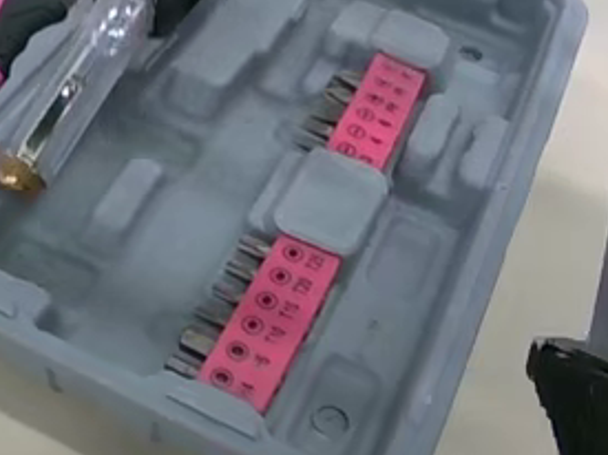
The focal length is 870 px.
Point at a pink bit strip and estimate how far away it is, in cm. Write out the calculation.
Position in the image: (259, 341)
Opposite edges: (242, 303), (304, 337)
Span in pixels = sqrt((304 - 242)^2 + (337 - 303)^2) = 71 px
Actual span: about 1.6 cm
Distance from the camera = focal length * actual span / span in pixels = 870 * 1.6 / 71 = 19.6 cm
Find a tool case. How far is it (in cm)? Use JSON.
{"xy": [82, 279], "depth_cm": 20.0}
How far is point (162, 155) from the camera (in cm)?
22.1
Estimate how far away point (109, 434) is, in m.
0.189
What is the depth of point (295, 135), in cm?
23.1
